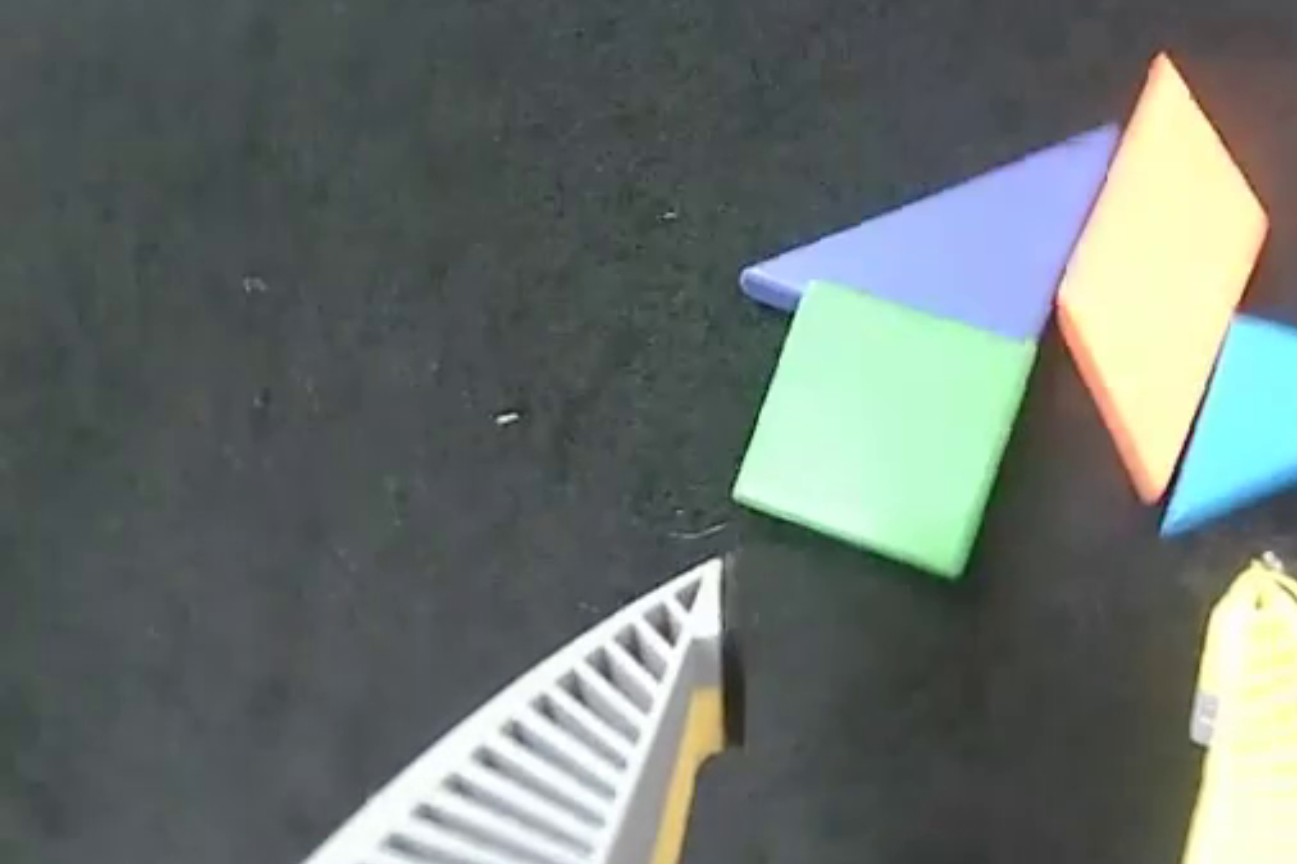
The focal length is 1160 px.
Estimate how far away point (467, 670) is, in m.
0.167
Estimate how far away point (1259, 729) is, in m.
0.101
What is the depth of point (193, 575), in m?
0.177
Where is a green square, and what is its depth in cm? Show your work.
Position in the image: (890, 403)
Endpoints: (771, 386), (999, 462)
Apparent size = sqrt((999 - 771)**2 + (462 - 386)**2) = 240 px
Real size ~ 3.4 cm
Depth = focal length * real size / apparent size = 1160 * 3.4 / 240 = 16.4 cm
